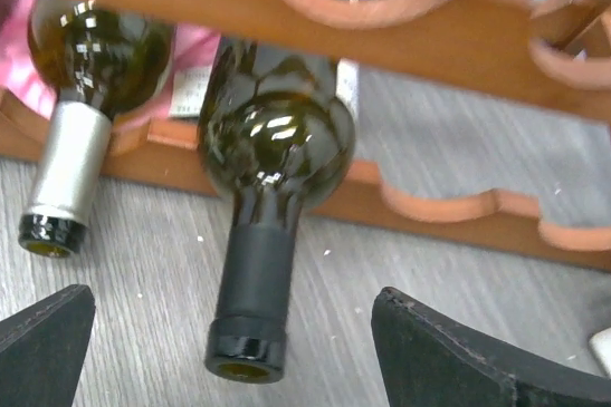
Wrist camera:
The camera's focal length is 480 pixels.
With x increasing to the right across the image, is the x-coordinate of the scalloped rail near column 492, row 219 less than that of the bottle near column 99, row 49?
No

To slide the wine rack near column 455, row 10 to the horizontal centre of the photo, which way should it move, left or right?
Left

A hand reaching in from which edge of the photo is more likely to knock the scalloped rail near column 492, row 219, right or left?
Right

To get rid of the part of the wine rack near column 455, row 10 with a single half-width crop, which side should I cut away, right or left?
Right

